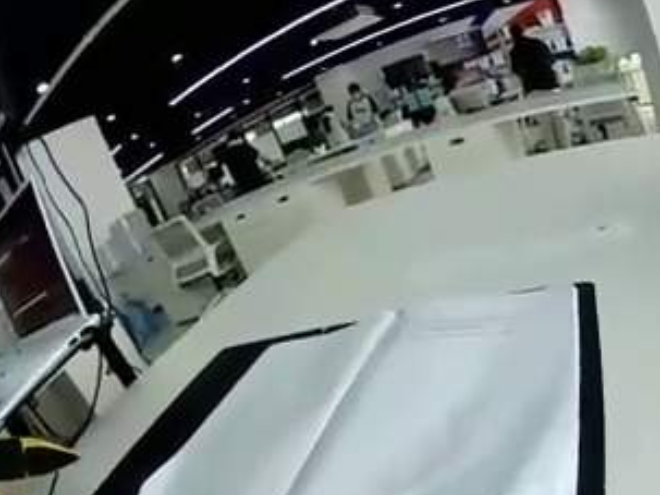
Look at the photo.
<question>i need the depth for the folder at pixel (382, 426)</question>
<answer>30.3 cm</answer>
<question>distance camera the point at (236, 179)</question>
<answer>500.3 cm</answer>
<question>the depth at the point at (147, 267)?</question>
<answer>367.7 cm</answer>
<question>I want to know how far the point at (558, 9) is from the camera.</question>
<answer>522.8 cm</answer>
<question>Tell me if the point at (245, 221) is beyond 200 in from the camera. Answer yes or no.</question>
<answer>no</answer>
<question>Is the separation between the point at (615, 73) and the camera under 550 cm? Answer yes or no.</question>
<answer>yes</answer>
